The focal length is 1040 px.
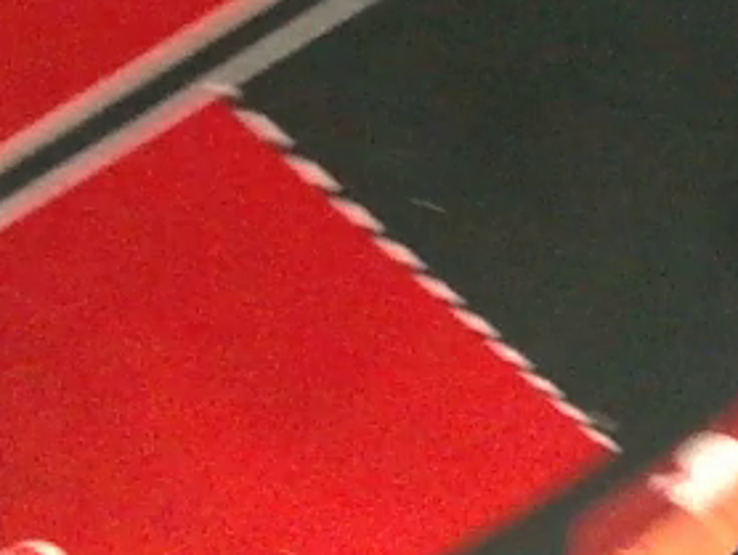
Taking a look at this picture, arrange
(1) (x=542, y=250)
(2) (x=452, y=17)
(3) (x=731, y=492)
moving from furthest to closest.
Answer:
(3) (x=731, y=492) > (1) (x=542, y=250) > (2) (x=452, y=17)

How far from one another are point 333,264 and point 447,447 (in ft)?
0.116

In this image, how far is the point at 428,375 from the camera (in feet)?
0.413

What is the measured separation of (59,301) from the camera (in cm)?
10.3

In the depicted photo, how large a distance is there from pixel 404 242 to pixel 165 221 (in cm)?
2.6

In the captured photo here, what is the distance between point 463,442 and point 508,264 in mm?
28

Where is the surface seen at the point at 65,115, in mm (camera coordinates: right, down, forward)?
(-27, -15, 91)

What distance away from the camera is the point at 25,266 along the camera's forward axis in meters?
0.099

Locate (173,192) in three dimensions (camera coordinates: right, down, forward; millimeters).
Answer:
(-19, -8, 99)

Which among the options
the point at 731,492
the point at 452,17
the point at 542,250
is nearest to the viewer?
the point at 452,17

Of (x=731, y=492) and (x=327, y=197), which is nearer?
(x=327, y=197)

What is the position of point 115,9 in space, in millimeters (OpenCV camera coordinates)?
(-22, -23, 86)

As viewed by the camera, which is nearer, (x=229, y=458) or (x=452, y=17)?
(x=452, y=17)

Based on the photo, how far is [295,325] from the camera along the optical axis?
0.376ft

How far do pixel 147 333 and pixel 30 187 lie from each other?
2.2 centimetres

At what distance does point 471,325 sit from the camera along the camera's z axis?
12.3 centimetres

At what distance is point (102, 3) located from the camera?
0.086m

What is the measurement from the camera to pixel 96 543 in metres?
0.126

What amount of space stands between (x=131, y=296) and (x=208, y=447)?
0.98 inches

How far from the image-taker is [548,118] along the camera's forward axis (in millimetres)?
109

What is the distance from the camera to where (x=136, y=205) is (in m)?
0.099
